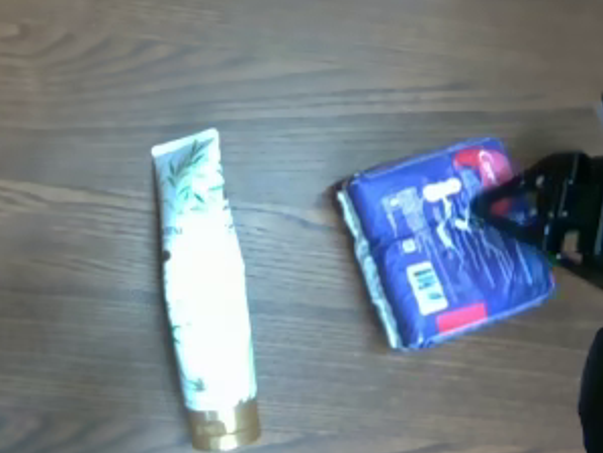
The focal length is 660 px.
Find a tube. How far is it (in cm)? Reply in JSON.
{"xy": [205, 278], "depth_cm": 44.5}
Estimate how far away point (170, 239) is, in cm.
45.1
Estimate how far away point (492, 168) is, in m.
0.478
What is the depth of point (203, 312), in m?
0.441
